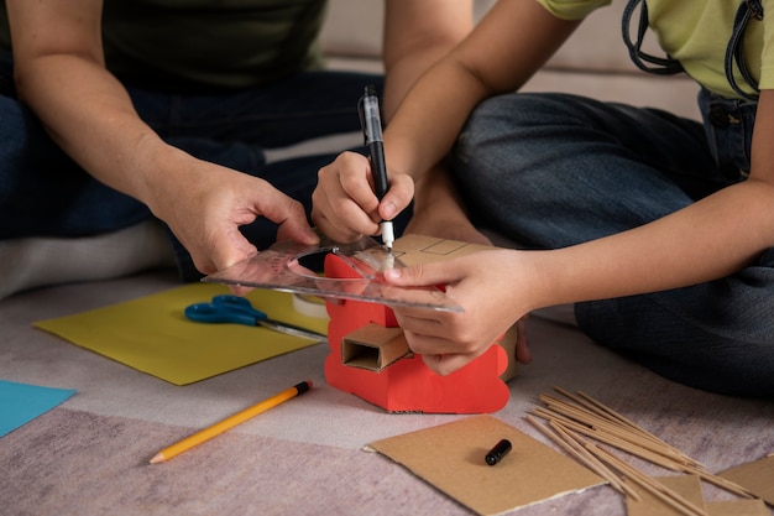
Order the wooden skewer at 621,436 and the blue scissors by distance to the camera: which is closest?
wooden skewer
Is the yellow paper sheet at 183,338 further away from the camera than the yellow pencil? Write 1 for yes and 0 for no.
1
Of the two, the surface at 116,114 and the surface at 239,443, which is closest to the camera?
surface at 239,443
